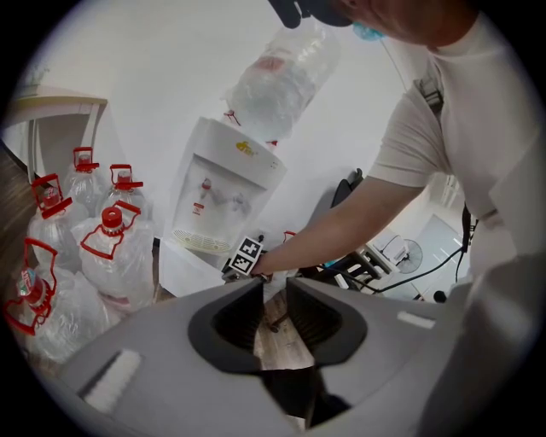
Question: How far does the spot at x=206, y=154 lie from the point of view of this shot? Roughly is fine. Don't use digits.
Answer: Thirty centimetres.

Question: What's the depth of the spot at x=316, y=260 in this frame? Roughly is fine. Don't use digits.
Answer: Twenty-nine centimetres.

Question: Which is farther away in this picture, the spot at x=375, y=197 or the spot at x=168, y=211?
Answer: The spot at x=168, y=211.

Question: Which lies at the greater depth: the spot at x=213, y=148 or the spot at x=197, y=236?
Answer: The spot at x=197, y=236.

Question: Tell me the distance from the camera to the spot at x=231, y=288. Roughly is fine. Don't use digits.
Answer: Nine centimetres.

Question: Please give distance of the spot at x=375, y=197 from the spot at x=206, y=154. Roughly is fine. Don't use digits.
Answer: Forty-one centimetres.

